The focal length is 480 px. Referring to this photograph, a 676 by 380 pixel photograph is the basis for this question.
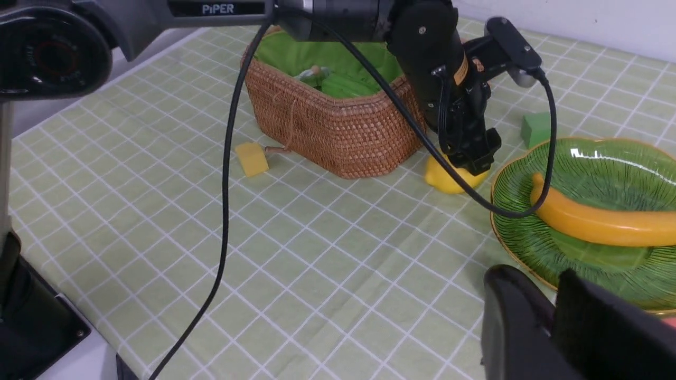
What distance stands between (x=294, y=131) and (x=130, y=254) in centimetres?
27.2

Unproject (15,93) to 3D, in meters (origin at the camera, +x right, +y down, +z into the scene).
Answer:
(-0.215, -0.068, 0.309)

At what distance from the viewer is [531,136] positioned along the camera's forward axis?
2.152 feet

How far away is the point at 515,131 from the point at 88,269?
2.018ft

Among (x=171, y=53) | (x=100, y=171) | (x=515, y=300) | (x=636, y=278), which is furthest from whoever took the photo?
(x=171, y=53)

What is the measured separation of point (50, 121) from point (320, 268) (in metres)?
0.657

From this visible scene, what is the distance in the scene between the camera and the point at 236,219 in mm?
646

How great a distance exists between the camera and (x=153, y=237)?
0.645 meters

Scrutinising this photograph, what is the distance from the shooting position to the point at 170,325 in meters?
0.545

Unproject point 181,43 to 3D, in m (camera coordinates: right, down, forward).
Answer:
(-0.363, -0.338, 1.048)

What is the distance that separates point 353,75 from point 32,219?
0.528m

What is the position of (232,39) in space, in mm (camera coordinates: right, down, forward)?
(-249, -339, 1027)

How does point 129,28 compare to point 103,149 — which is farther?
point 103,149

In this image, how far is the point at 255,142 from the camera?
70.0 centimetres

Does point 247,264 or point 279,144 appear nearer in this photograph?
point 247,264

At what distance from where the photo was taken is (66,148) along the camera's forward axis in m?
0.828

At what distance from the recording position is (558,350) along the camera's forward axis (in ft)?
0.345

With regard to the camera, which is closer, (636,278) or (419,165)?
(636,278)

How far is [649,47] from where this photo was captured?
0.774 meters

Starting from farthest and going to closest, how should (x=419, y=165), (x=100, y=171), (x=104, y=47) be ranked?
(x=100, y=171), (x=419, y=165), (x=104, y=47)

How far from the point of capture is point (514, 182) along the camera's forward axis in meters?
0.590

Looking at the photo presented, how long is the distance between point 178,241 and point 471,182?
387 millimetres

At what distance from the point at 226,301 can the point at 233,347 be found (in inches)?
2.38
